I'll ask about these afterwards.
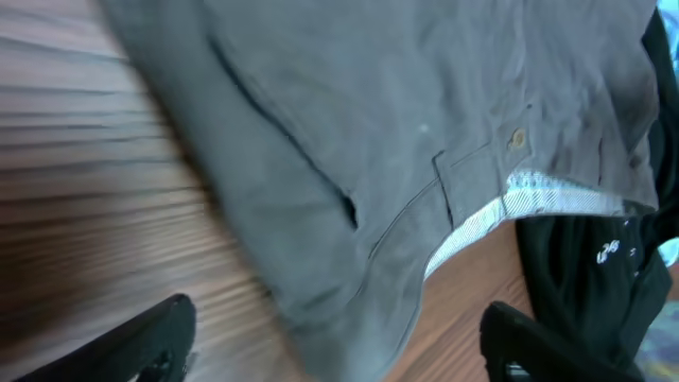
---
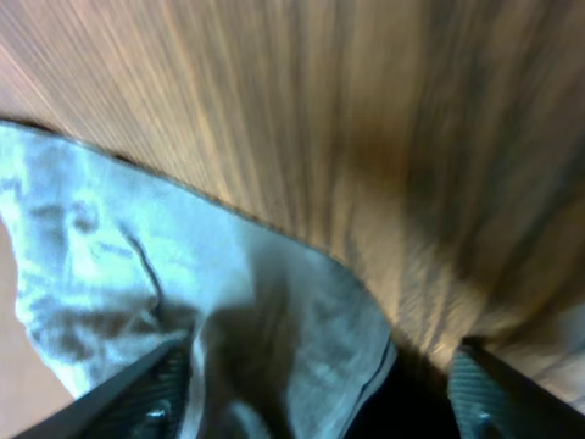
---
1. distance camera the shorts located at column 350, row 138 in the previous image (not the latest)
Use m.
0.163
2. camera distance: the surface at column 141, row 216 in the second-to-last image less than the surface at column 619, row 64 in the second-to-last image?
yes
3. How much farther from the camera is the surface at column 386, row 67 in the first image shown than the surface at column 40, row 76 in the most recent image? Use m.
0.067
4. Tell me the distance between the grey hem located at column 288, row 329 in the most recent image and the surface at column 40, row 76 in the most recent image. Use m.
0.096
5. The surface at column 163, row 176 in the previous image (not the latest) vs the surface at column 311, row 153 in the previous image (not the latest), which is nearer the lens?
surface at column 163, row 176 in the previous image (not the latest)
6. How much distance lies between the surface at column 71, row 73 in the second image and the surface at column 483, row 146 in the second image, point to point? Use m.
0.096
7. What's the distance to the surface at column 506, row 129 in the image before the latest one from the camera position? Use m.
0.250
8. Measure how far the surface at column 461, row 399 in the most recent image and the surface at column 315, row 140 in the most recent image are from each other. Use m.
0.067
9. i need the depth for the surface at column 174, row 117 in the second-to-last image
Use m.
0.116
